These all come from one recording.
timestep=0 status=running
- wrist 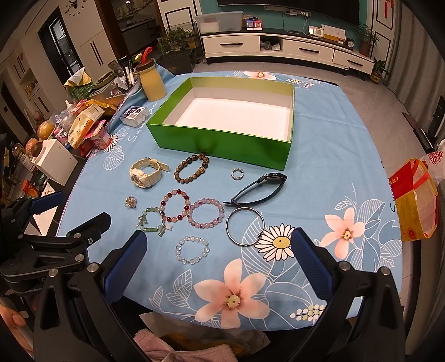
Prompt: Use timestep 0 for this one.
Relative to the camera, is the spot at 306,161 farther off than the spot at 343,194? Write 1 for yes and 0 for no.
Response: 1

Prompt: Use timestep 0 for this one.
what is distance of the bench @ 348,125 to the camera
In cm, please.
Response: 34.1cm

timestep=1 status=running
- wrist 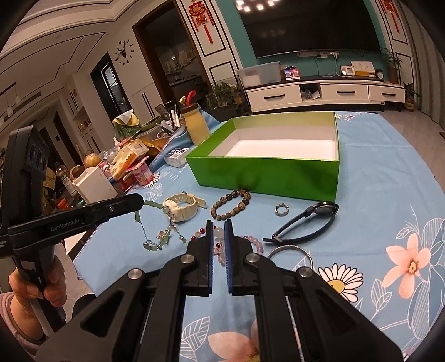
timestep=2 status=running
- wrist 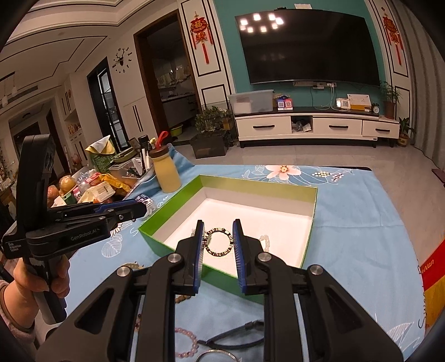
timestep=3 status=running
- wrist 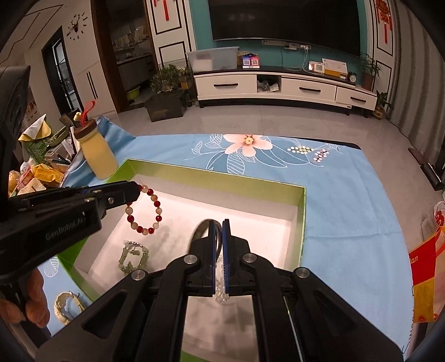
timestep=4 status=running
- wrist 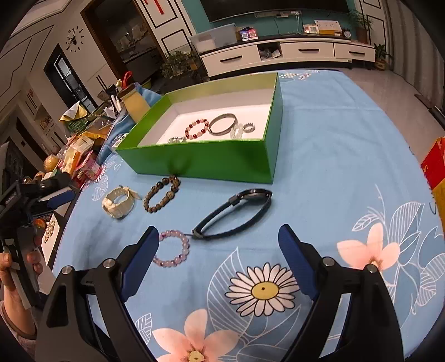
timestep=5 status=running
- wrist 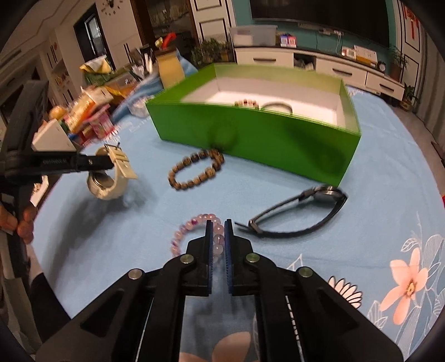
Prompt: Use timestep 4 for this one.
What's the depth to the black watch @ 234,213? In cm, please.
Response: 20.8cm

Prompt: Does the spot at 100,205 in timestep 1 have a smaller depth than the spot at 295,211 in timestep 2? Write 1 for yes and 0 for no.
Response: 1

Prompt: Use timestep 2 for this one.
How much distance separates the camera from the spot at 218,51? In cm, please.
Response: 166.9cm

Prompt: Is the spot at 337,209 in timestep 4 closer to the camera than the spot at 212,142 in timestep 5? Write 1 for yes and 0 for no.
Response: 1

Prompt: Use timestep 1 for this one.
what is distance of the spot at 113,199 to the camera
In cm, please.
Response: 14.8cm

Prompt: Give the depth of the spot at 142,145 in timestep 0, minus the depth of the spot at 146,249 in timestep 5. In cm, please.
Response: 23.5cm

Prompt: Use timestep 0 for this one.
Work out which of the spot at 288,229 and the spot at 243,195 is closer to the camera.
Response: the spot at 288,229

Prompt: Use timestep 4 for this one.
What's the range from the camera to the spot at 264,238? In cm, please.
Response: 17.6cm

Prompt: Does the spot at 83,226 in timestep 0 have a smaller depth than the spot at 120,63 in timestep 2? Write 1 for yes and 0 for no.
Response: 1

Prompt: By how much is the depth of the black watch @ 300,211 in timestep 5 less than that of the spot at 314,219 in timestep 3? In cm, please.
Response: 7.2cm

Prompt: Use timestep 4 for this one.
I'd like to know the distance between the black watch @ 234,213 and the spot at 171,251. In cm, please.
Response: 9.4cm

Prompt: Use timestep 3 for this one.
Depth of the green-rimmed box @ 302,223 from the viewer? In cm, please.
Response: 15.3cm

